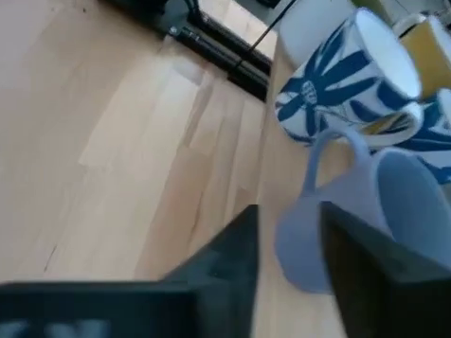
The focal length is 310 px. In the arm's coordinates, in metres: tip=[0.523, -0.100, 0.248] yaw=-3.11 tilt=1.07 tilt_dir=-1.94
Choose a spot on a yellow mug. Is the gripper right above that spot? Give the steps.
Yellow mug: at (443, 66)
Where the gripper would land: (105, 311)
Error right in the image ≈ 0.201 m
Error up in the image ≈ 0.210 m
Image right, in the arm's axes = (cos(yaw), sin(yaw)) = (cos(-3.11), sin(-3.11)) = (-1.000, -0.032)
Image up, in the arm's axes = (-sin(yaw), cos(yaw)) = (0.032, -1.000)
Move = error right × image right + error up × image up = 0.201 × (-1.000, -0.032) + 0.210 × (0.032, -1.000) = (-0.194, -0.216) m
New position = tip + move = (0.523, -0.100) + (-0.194, -0.216) = (0.329, -0.316) m
Distance to move = √((-0.194)² + (-0.216)²) = 0.290 m
Lined up (within 0.02 m)? 0.290 ≥ 0.02, so no
